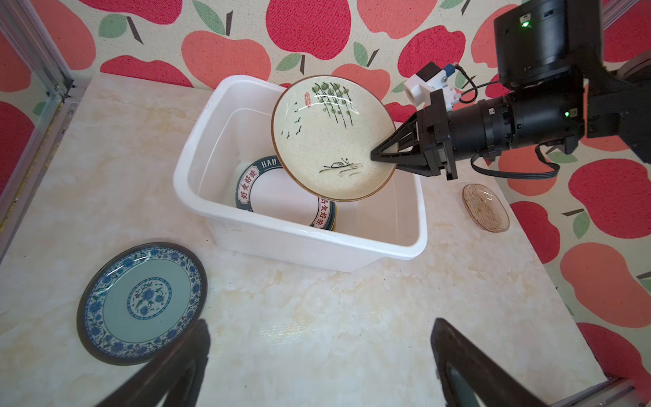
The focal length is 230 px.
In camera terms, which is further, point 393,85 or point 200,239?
point 393,85

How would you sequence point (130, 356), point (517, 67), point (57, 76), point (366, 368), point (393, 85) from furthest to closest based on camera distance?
point (393, 85) > point (57, 76) > point (366, 368) > point (130, 356) > point (517, 67)

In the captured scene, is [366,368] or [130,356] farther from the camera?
[366,368]

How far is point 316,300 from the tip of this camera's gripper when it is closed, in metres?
0.335

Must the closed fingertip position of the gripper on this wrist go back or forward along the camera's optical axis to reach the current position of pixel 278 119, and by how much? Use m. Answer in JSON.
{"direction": "forward", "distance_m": 0.202}

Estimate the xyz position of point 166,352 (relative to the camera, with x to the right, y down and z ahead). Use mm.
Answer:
(-50, 46, 73)

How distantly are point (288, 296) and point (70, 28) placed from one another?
0.616 meters

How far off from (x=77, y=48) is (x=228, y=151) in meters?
0.386

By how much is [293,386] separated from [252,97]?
16.74 inches

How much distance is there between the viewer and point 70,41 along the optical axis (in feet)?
1.447

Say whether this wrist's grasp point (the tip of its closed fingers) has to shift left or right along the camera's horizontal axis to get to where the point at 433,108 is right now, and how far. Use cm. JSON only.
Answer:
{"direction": "right", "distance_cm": 12.9}

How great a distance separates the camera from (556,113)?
214 millimetres

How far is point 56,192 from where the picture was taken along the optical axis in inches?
14.34

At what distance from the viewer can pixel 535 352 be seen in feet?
1.617

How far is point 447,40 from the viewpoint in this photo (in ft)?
1.907

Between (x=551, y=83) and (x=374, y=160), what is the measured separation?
0.620 feet

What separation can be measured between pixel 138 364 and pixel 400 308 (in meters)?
0.423

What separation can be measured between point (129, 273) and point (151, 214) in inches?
3.77

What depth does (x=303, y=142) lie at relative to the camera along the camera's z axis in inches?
12.50

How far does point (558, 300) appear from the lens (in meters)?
0.588

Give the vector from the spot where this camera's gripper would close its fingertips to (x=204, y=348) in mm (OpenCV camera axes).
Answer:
(-46, 5, -4)

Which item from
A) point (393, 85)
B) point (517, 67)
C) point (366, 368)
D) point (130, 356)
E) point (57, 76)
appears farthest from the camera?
point (393, 85)

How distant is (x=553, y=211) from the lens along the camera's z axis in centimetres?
66.5

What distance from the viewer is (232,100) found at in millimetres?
361

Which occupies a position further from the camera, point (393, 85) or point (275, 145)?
point (393, 85)

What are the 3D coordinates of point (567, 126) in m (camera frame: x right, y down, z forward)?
(0.233, -0.065, 0.215)

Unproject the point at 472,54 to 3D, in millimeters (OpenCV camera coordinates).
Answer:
(418, -372, 626)
